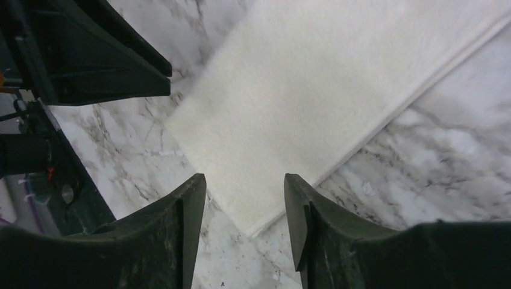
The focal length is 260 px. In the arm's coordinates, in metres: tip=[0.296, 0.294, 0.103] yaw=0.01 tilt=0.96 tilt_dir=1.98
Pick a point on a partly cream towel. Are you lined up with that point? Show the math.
Partly cream towel: pixel (323, 64)
Where the gripper would land if it went straight down: (301, 164)
Gap right in the picture ≈ 0.021 m
Gap up in the picture ≈ 0.087 m
Picture right, in the arm's axes = (cos(yaw), sin(yaw)) = (cos(0.01), sin(0.01)) = (1.000, 0.010)
Picture up, in the arm's axes = (-sin(yaw), cos(yaw)) = (-0.010, 1.000)
Move = gap right × picture right + gap up × picture up = 0.021 × (1.000, 0.010) + 0.087 × (-0.010, 1.000) = (0.020, 0.087) m
Target = tip + move = (0.296, 0.294) + (0.020, 0.087) = (0.316, 0.381) m
Length of the move = √(0.020² + 0.087²) = 0.089 m
Lined up (within 0.02 m)? 0.089 ≥ 0.02, so no
